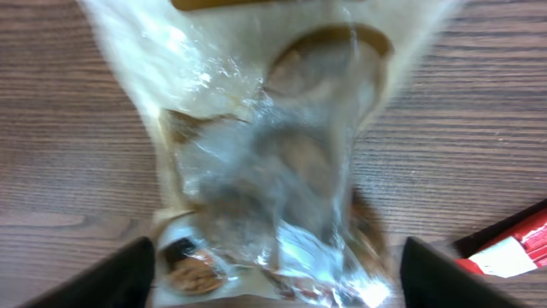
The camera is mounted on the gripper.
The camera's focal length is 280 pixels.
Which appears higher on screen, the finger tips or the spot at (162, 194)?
The spot at (162, 194)
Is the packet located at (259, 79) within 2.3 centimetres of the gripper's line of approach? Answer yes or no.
No
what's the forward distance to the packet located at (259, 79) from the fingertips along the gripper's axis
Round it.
7 centimetres
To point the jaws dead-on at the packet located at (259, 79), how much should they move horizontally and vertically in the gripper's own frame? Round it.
Left: 1 centimetre; up: 4 centimetres
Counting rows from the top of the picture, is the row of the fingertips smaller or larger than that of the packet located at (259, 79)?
Larger
